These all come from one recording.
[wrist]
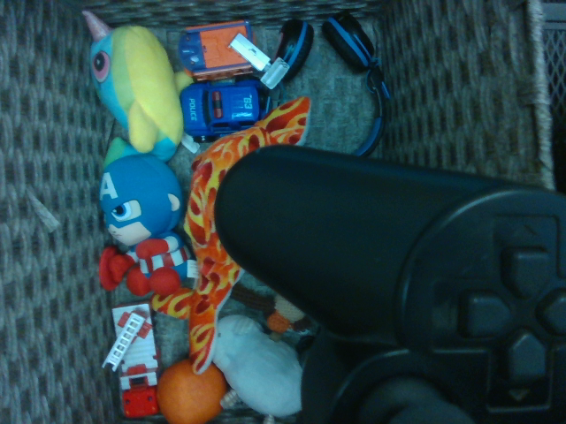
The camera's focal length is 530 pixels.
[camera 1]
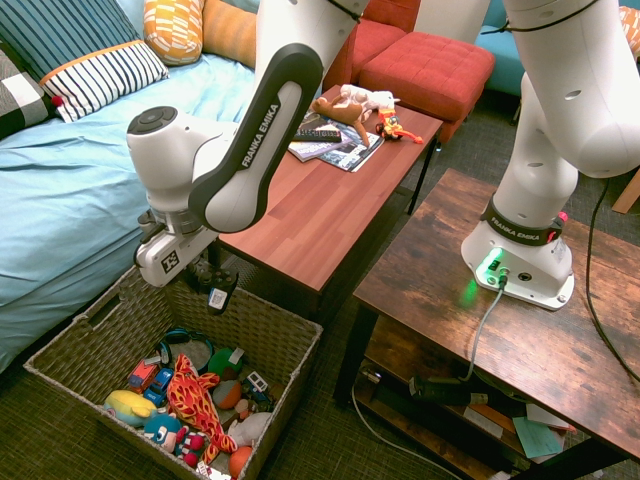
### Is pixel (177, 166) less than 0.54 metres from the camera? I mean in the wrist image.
Yep

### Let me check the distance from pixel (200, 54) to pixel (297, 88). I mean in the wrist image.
0.078 metres

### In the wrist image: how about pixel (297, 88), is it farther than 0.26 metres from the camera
Yep

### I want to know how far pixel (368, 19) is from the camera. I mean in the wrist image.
0.411 metres

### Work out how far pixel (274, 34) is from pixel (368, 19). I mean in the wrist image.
0.072 metres

